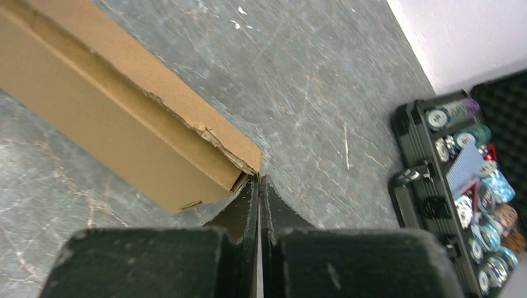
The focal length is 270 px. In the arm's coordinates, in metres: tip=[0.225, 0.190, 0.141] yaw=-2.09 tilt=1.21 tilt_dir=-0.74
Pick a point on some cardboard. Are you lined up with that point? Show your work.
Cardboard: at (81, 74)
Spot straight below the gripper: (191, 197)
Offset right in the image ≈ -0.090 m
Offset up in the image ≈ 0.043 m
Image right, in the arm's axes = (cos(yaw), sin(yaw)) = (cos(-2.09), sin(-2.09)) = (-0.496, -0.868)
Image up, in the arm's axes = (-sin(yaw), cos(yaw)) = (0.868, -0.496)
Move = offset right × image right + offset up × image up = -0.090 × (-0.496, -0.868) + 0.043 × (0.868, -0.496) = (0.082, 0.057) m
Goal = tip + move = (0.225, 0.190) + (0.082, 0.057) = (0.307, 0.247) m
Length of the move = √(0.082² + 0.057²) = 0.100 m
Lined up (within 0.02 m)? 0.100 ≥ 0.02, so no
